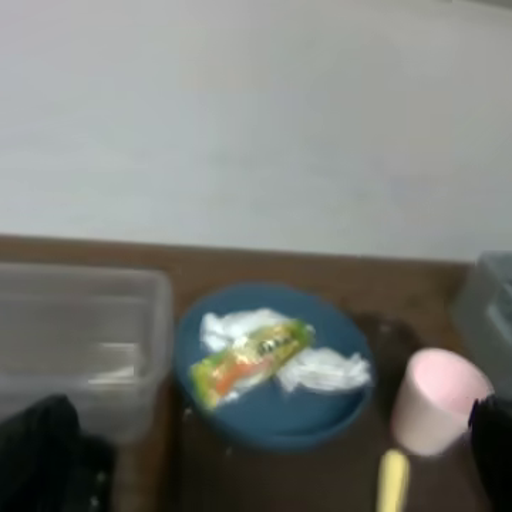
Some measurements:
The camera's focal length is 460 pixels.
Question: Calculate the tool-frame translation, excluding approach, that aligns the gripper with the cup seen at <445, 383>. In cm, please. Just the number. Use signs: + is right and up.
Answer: (+16.8, -23.6)

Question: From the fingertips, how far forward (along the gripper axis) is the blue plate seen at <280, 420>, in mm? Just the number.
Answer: 266

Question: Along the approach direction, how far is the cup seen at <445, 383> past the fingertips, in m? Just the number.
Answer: 0.278

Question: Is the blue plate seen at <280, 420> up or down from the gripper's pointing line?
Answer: down

